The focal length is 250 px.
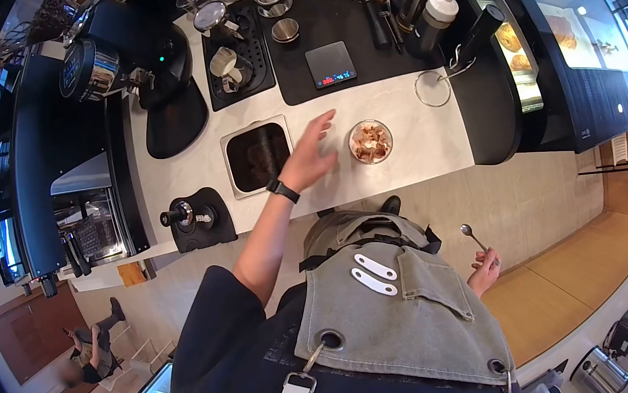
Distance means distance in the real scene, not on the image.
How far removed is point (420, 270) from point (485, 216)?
1439mm

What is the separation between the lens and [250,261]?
1.344 feet

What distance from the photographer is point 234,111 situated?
0.56m

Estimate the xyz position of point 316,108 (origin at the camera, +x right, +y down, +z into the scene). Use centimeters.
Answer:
(0.3, -19.7, 53.2)

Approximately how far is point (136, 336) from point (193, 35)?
2971 millimetres

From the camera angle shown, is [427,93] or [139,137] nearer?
[427,93]

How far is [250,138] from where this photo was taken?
0.64m

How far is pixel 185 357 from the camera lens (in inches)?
7.24

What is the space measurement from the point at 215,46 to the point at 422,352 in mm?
740

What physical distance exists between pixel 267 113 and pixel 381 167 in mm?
290

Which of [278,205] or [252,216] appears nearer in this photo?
[278,205]

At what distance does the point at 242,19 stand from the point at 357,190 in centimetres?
55.7

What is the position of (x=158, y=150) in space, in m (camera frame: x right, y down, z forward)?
(-0.445, -0.129, 0.595)

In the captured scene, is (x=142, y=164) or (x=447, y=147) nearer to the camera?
(x=447, y=147)

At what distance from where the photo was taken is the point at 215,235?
1.949 ft

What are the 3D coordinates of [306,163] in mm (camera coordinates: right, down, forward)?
(-13, -61, 451)

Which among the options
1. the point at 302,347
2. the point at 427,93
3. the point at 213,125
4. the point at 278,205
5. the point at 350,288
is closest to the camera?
the point at 302,347

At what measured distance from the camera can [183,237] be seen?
615mm

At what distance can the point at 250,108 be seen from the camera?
550 millimetres

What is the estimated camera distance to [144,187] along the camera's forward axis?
0.62 m

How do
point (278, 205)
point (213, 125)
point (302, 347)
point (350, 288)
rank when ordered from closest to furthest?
point (302, 347)
point (350, 288)
point (278, 205)
point (213, 125)

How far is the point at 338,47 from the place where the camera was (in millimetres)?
486

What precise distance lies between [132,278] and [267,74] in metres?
0.94
